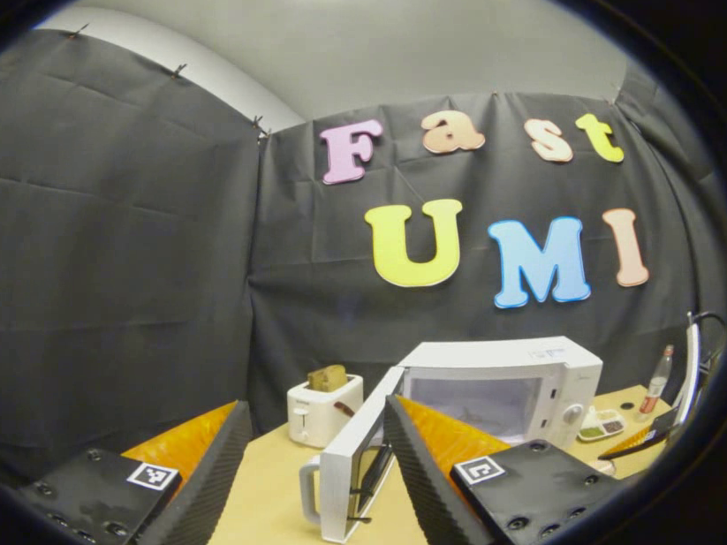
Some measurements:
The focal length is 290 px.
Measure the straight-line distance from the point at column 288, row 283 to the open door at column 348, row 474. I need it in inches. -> Approximately 36in.
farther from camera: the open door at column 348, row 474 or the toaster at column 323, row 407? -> The toaster.
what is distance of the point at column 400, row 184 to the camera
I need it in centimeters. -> Approximately 106cm.
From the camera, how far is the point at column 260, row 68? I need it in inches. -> Approximately 78in.
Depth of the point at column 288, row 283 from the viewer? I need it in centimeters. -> Approximately 107cm.
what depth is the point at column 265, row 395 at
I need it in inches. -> Approximately 41in.
